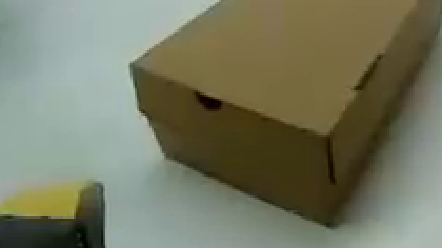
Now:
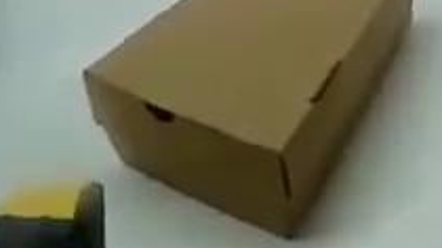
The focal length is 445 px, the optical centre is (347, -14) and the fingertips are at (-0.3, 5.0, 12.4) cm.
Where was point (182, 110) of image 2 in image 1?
[230, 98]
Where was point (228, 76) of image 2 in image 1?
[273, 68]
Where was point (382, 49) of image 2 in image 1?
[416, 48]
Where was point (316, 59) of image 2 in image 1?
[358, 52]
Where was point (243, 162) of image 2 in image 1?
[287, 149]
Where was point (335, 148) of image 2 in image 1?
[373, 140]
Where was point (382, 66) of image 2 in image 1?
[415, 65]
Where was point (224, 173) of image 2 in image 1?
[266, 161]
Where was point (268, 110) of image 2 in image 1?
[313, 99]
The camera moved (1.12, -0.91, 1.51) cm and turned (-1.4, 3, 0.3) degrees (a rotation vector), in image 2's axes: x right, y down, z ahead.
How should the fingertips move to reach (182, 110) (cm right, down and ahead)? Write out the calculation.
In image 1: (230, 98)
Lens distortion: too large to triangulate
Depth ≈ 22.7 cm
Right of the camera ≈ -9.1 cm
Down from the camera ≈ 6.9 cm
Offset = (right, down, depth) - fingertips = (-9.1, 6.9, 22.7) - (-0.3, 5.0, 12.4) = (-8.8, 1.9, 10.3) cm
Would the fingertips close on that exact spot? no
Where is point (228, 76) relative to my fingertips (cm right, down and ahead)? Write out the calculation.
In image 1: (273, 68)
Lens distortion: too large to triangulate
Depth ≈ 25.6 cm
Right of the camera ≈ -7.1 cm
Down from the camera ≈ 5.4 cm
Offset = (right, down, depth) - fingertips = (-7.1, 5.4, 25.6) - (-0.3, 5.0, 12.4) = (-6.8, 0.4, 13.2) cm
Would the fingertips close on that exact spot? no
